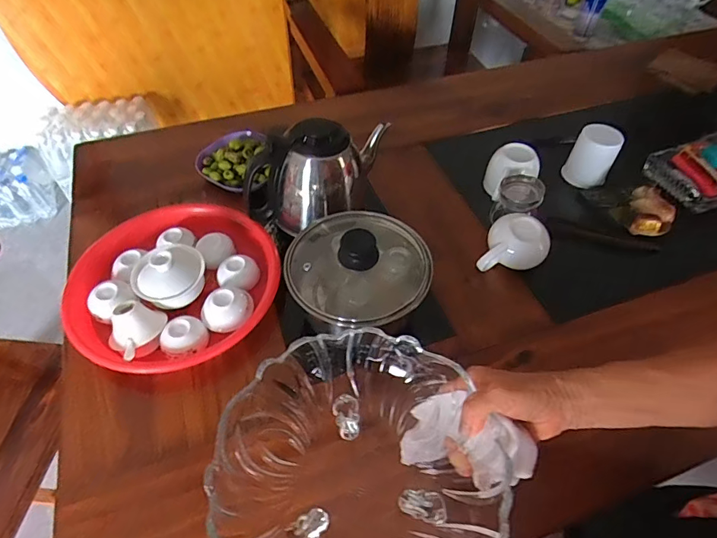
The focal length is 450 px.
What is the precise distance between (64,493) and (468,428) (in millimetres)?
392

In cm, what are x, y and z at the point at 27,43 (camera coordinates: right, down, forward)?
(-100.0, -68.0, 136.3)

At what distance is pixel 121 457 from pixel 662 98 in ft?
3.553

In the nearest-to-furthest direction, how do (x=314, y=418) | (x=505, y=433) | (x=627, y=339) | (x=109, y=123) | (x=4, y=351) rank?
(x=505, y=433)
(x=314, y=418)
(x=627, y=339)
(x=4, y=351)
(x=109, y=123)

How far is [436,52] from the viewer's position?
157.8 cm

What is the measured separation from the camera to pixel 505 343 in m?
0.545

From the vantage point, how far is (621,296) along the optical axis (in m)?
0.597

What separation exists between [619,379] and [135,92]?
1.667 meters

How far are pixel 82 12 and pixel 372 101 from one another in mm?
1112

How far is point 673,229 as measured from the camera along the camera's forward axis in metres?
0.674

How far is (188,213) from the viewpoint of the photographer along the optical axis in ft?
2.076

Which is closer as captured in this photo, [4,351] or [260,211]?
[260,211]

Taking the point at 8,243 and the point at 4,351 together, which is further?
the point at 8,243

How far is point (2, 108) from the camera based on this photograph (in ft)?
4.913

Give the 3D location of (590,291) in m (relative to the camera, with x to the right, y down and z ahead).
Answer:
(0.308, 0.030, 0.599)

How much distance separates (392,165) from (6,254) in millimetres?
1588

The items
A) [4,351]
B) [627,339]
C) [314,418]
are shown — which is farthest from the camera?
[4,351]

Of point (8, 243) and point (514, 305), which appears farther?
point (8, 243)

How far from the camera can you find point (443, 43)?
5.370ft

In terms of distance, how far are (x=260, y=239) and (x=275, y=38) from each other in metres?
1.169

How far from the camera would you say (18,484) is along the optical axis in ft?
2.483

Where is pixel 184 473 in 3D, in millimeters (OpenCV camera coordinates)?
(-173, 203, 449)

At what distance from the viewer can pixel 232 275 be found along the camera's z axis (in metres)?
0.568
